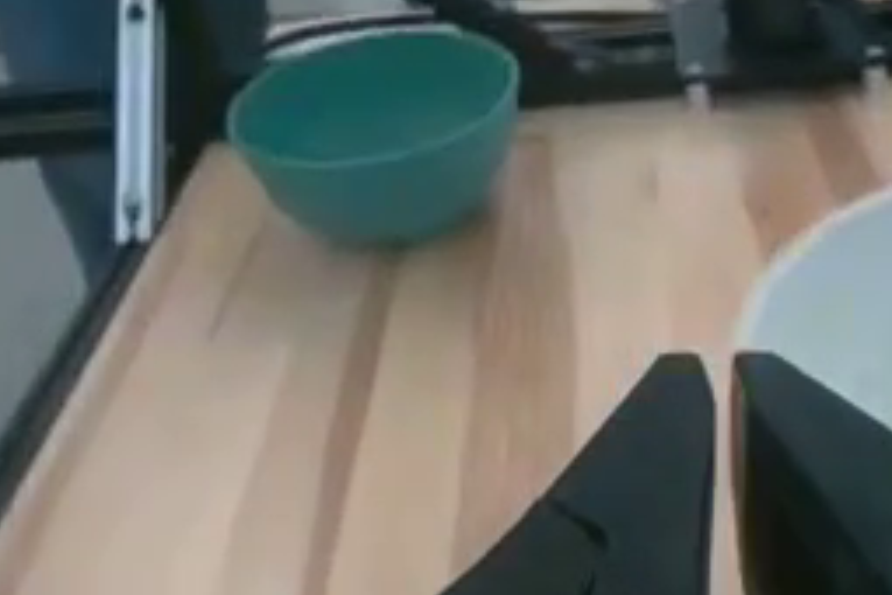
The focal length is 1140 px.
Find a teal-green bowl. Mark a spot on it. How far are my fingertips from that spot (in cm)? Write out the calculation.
Where the fingertips would meet: at (715, 391), depth ≈ 10.9 cm
Teal-green bowl: at (372, 124), depth ≈ 64.1 cm
Forward = object depth − fingertip depth = 64.1 − 10.9 = 53.2 cm
Right of the fingertips ≈ -14.1 cm
Down from the fingertips ≈ -6.0 cm
Straight-line distance = √(forward² + right² + down²) = √(53.2² + (-14.1)² + (-6.0)²) = 55.4 cm
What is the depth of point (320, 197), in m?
0.541
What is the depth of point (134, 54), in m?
0.645
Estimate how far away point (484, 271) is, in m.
0.563
